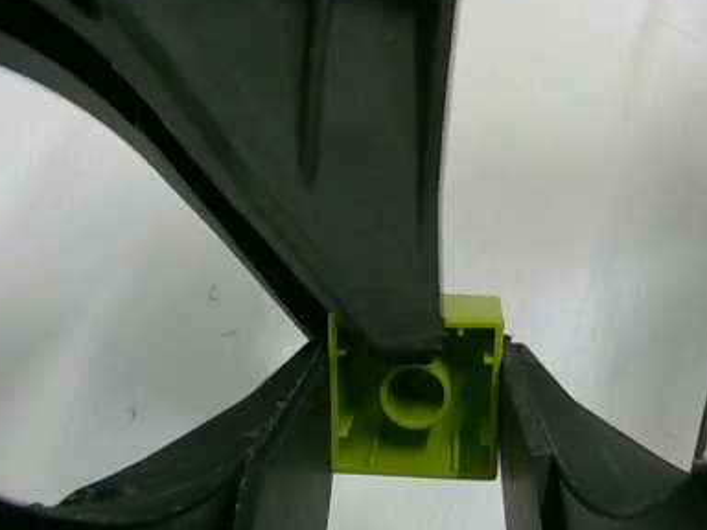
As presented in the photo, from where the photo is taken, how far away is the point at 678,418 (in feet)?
1.313

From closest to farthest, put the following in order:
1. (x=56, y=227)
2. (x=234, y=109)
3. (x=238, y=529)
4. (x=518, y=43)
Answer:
(x=238, y=529) < (x=234, y=109) < (x=56, y=227) < (x=518, y=43)

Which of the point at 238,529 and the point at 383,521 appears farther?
the point at 383,521

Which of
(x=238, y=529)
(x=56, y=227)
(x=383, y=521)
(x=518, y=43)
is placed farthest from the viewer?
(x=518, y=43)

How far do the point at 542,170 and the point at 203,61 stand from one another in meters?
0.350

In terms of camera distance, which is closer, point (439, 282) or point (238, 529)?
point (238, 529)

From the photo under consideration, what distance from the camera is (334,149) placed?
13.3cm

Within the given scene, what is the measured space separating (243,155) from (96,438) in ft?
0.900

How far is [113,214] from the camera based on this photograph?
1.319ft

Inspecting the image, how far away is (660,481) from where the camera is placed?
0.073m

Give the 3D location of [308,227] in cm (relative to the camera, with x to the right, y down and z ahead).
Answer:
(-0.8, -0.7, 12.9)

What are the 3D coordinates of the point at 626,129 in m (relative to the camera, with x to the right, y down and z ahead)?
(0.184, -0.091, 0.468)

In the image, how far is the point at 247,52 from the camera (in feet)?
0.432

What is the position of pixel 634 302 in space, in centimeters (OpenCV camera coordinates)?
(17.1, 2.3, 42.3)

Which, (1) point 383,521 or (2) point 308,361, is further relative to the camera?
(1) point 383,521

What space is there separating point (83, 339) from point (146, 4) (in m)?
0.280

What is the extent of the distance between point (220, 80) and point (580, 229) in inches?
13.68

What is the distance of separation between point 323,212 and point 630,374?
0.331m

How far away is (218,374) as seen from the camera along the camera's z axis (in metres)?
0.379

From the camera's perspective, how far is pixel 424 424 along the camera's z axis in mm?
134

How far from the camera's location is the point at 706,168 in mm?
466

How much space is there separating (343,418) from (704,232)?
1.277 feet

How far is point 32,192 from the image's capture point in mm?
401
